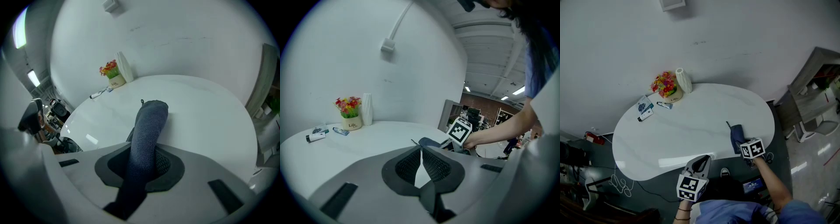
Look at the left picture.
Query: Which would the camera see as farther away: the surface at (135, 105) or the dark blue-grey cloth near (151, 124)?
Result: surface at (135, 105)
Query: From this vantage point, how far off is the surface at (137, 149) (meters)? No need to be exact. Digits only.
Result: 0.08
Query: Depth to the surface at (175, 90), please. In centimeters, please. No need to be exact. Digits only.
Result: 20
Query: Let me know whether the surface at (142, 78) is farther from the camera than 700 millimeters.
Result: No
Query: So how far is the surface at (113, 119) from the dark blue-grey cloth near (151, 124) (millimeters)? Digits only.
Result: 148
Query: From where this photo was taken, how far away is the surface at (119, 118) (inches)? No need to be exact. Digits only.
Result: 8
